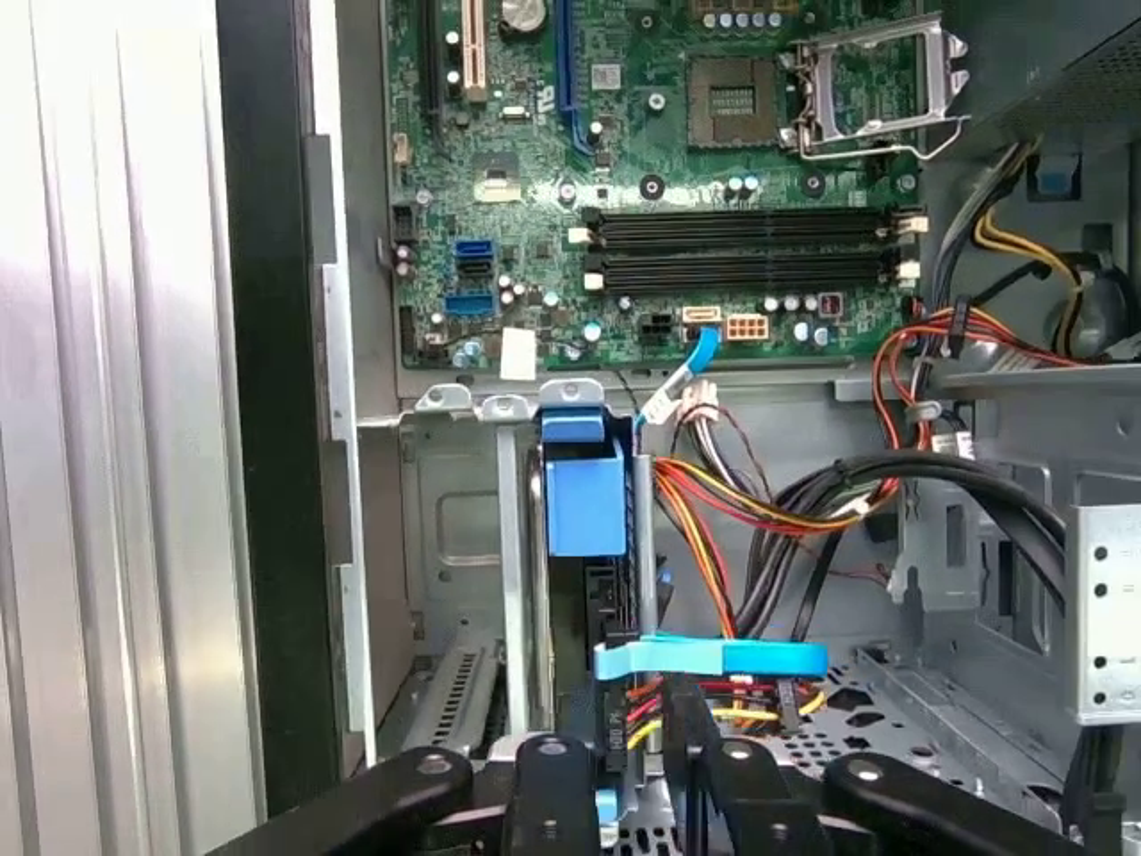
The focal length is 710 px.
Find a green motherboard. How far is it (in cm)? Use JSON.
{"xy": [596, 173], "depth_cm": 33.4}
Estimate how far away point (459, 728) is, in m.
0.258
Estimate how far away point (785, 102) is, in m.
0.332
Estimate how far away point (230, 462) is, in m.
0.356
